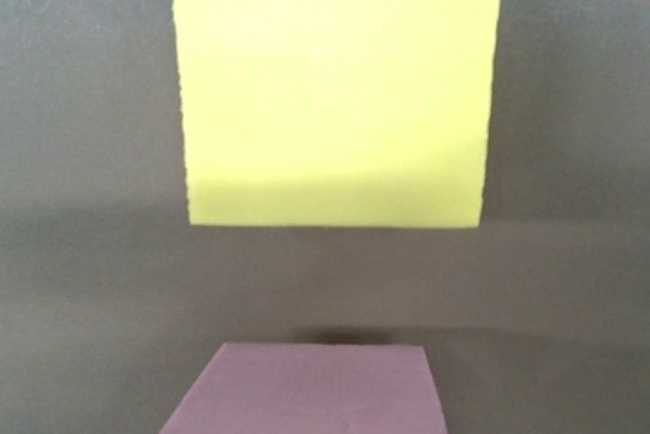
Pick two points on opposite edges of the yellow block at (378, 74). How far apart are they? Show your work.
Actual span ≈ 6.1 cm
Opposite edges: (179, 74), (492, 74)
Span in pixels = 492 - 179 = 313 px
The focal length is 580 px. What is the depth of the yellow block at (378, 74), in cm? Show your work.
Distance from the camera = focal length × actual span / span in pixels = 580 × 6.1 / 313 = 11.3 cm
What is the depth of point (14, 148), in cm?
18.0
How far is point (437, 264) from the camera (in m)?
0.19
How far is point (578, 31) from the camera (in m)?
0.16
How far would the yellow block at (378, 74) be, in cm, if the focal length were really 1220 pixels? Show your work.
Distance from the camera = focal length × actual span / span in pixels = 1220 × 6.1 / 313 = 23.8 cm
